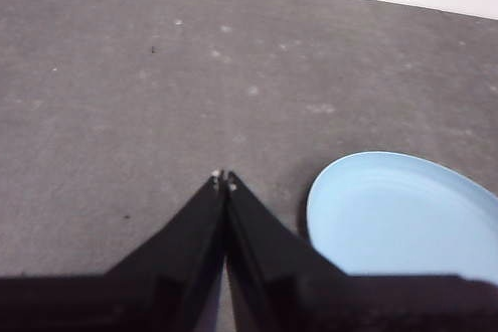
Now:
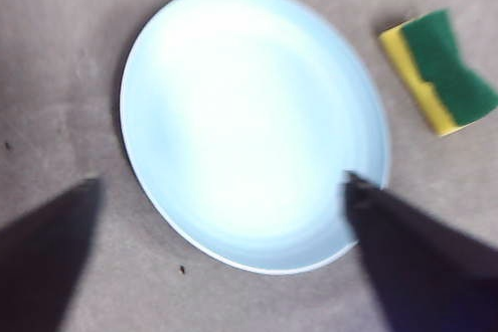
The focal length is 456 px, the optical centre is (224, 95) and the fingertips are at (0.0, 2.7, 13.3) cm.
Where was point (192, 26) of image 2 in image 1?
[365, 178]
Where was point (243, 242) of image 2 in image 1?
out of view
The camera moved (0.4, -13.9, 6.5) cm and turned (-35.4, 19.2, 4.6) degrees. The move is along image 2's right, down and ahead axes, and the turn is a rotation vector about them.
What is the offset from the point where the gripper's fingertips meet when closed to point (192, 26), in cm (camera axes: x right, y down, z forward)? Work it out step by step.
Same point in image 1: (365, 178)
Lens distortion: small
Without the rotation = (365, 178) rotated by (35.4, -19.2, -4.6) degrees = (203, -124)
Shift in y = -124 - 26 = -150 px
Pixels from centre = -124 - 95 = -219 px
Depth = (focal length * move down - pixels from centre * move ahead) / shift = (456 * (-13.9) - (-219) * 6.5) / (-150) = (-6338.4 - (-1423.5)) / (-150) = -4914.9 / (-150) = 32.8 cm
Right of the camera = (x - centre x) * depth / focal length = (192 - 224) * 32.8 / 456 = -2.3 cm
Down from the camera = (y - centre y) * depth / focal length = (26 - 95) * 32.8 / 456 = -5.0 cm
Offset = (right, down, depth) - fingertips = (-2.3, -5.0, 32.8) - (0.0, 2.7, 13.3) = (-2.3, -7.7, 19.5) cm
Is that point where the fingertips would close? no
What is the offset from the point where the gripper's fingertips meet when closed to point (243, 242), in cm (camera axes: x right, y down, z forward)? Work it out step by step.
Same point in image 1: out of view, so can't triangulate
Depth ≈ 28.6 cm
Right of the camera = (x - centre x) * depth / focal length = (243 - 224) * 28.6 / 456 = 1.2 cm
Down from the camera = (y - centre y) * depth / focal length = (242 - 95) * 28.6 / 456 = 9.2 cm
Offset = (right, down, depth) - fingertips = (1.2, 9.2, 28.6) - (0.0, 2.7, 13.3) = (1.2, 6.5, 15.3) cm
Is that point where the fingertips would close? no
